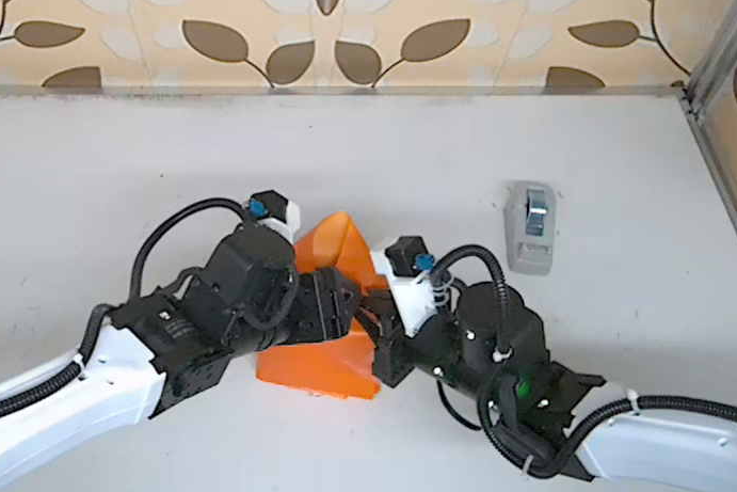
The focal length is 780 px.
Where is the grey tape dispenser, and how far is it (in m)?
(530, 206), 1.019 m
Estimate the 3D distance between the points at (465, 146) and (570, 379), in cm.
57.9
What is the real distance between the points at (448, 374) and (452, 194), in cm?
41.3
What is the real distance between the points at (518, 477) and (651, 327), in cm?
41.9
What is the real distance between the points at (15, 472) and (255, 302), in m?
0.23
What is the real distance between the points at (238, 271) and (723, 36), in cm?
92.4
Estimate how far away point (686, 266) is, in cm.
102.5
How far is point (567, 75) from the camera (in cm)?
124.0
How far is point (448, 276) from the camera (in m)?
0.72
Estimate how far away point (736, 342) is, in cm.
96.4
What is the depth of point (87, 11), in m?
1.14
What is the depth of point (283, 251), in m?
0.67
